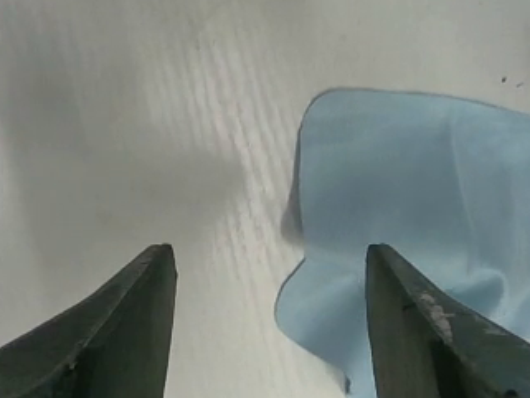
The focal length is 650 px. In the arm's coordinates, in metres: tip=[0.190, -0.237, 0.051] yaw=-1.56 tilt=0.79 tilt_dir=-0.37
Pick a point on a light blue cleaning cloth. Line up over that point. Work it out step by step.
Light blue cleaning cloth: at (501, 200)
Going straight down, the gripper lands at: (219, 220)
Gap right in the picture ~ 0.101 m
Gap up in the picture ~ -0.002 m
Picture right, in the arm's axes = (cos(yaw), sin(yaw)) = (cos(-1.56), sin(-1.56)) = (0.011, -1.000)
Picture up, in the arm's axes = (-sin(yaw), cos(yaw)) = (1.000, 0.011)
Move = gap right * picture right + gap up * picture up = 0.101 * (0.011, -1.000) + (-0.002) * (1.000, 0.011) = (-0.001, -0.101) m
Target = tip + move = (0.190, -0.237) + (-0.001, -0.101) = (0.189, -0.338) m
Distance to move = sqrt((-0.001)**2 + (-0.101)**2) = 0.101 m
Lined up before the move (within 0.02 m)? 0.101 >= 0.02, so no
